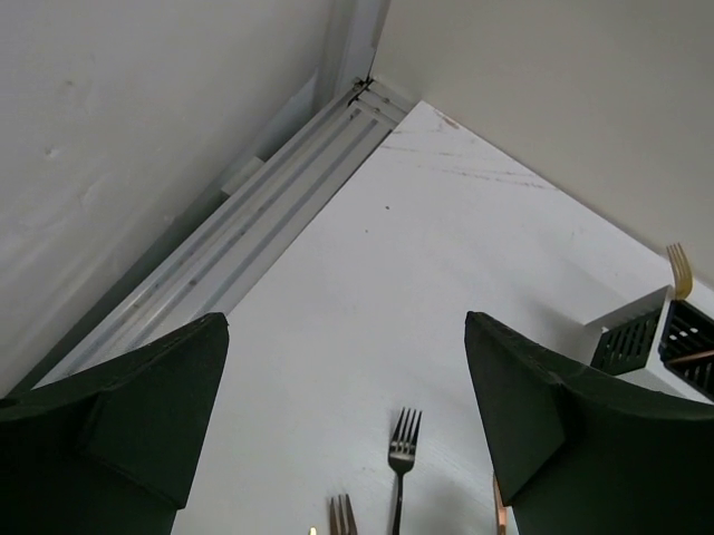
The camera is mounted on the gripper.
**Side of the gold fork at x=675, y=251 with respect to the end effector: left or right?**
right

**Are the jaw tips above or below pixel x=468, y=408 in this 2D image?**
above

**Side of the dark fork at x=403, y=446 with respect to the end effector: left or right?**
right

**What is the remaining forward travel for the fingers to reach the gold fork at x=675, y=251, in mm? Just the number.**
197

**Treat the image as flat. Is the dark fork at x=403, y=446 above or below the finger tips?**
below

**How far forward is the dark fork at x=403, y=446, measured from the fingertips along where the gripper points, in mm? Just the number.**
56

